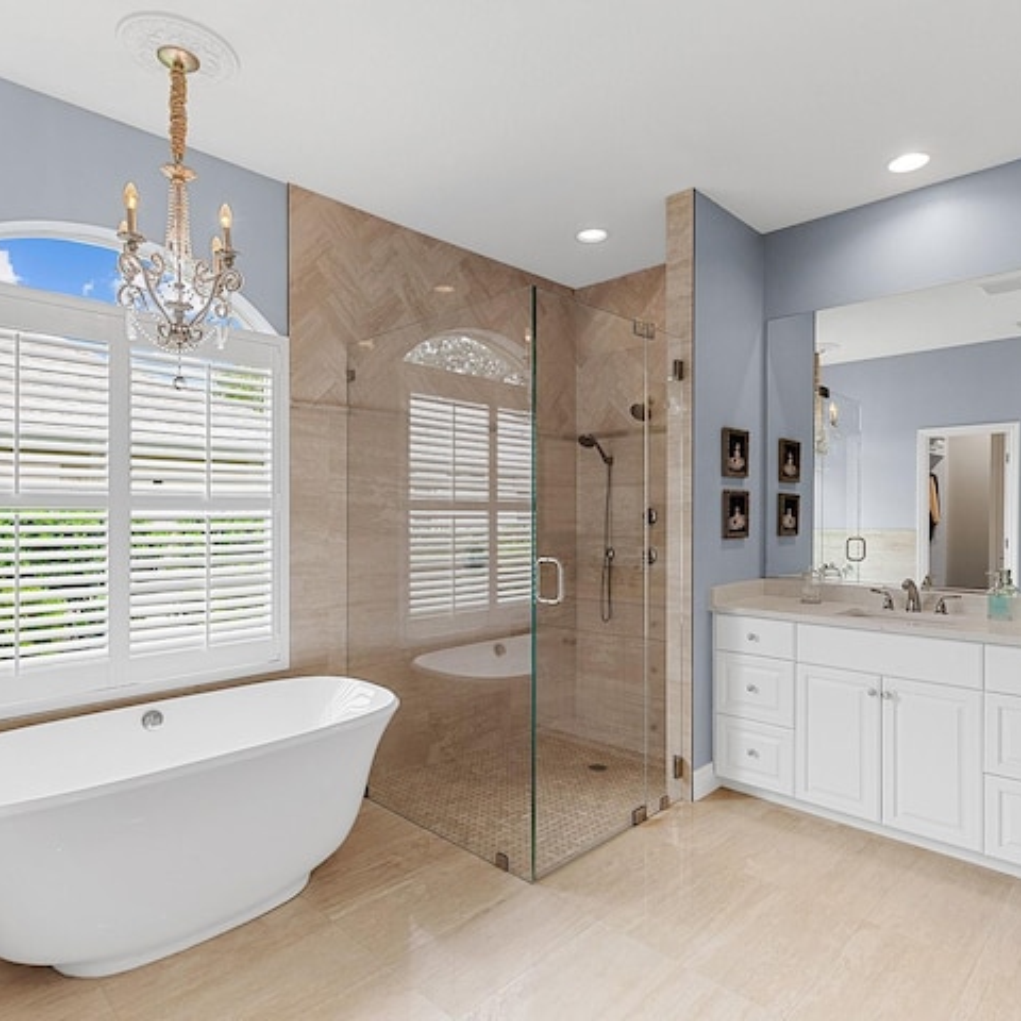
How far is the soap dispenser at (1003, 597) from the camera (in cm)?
304.5
